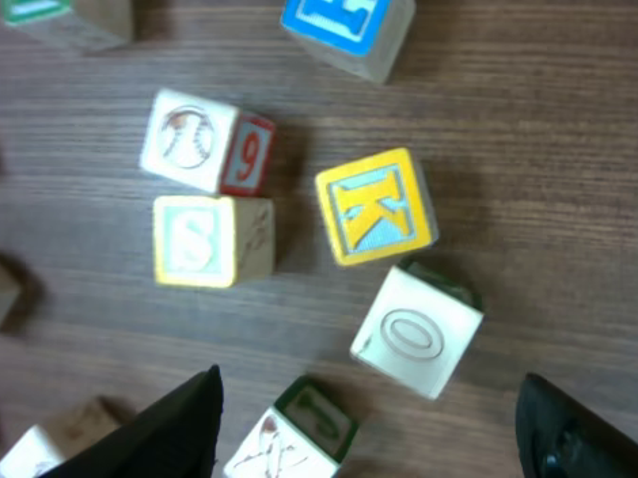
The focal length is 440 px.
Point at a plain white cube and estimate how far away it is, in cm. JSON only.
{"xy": [420, 326], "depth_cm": 13.1}
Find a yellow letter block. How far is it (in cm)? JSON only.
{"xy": [375, 198], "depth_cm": 13.0}
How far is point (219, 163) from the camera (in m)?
0.14
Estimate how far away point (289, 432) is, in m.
0.14
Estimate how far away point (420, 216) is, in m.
0.13
